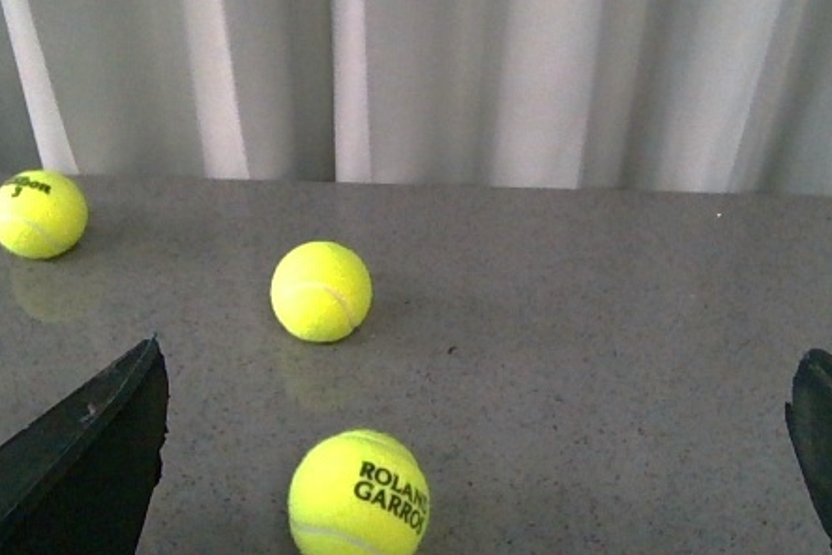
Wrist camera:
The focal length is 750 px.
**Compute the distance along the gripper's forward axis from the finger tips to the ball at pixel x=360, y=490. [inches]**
approx. 5.8 in

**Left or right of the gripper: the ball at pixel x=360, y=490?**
left

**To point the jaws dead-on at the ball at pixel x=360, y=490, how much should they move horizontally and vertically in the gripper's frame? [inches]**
left by 1.1 in / down by 8.3 in

